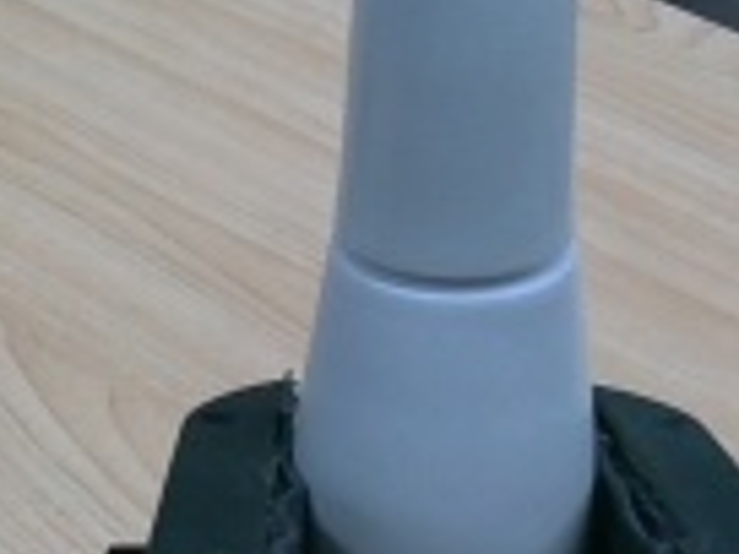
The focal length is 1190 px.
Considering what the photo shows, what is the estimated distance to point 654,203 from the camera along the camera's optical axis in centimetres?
32.3

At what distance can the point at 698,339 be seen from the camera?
288mm

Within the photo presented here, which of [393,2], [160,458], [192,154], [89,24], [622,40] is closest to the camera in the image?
[393,2]

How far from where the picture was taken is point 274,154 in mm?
318

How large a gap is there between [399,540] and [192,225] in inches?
8.60

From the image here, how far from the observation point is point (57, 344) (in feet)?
0.86

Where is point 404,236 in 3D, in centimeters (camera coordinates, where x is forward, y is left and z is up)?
(8.0, -0.2, 0.3)

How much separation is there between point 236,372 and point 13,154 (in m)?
0.09

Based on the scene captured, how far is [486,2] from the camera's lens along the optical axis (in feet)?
0.25

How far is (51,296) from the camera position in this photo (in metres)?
0.27

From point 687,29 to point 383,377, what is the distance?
33.0cm

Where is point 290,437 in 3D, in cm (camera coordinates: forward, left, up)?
(9.3, 0.6, -1.3)

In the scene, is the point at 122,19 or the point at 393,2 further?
the point at 122,19

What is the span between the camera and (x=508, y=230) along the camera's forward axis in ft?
0.26

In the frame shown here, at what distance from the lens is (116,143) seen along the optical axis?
1.030ft

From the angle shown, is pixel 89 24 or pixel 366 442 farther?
pixel 89 24

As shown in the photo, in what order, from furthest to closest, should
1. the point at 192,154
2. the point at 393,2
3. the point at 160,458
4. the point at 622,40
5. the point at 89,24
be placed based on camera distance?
1. the point at 622,40
2. the point at 89,24
3. the point at 192,154
4. the point at 160,458
5. the point at 393,2

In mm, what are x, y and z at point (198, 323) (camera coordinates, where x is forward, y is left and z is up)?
(273, 40, -11)

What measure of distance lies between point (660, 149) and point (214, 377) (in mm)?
151

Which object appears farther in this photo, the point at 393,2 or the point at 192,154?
the point at 192,154

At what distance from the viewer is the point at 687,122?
13.78 inches

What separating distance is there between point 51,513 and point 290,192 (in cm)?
11.1

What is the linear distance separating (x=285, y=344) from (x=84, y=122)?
0.305 feet
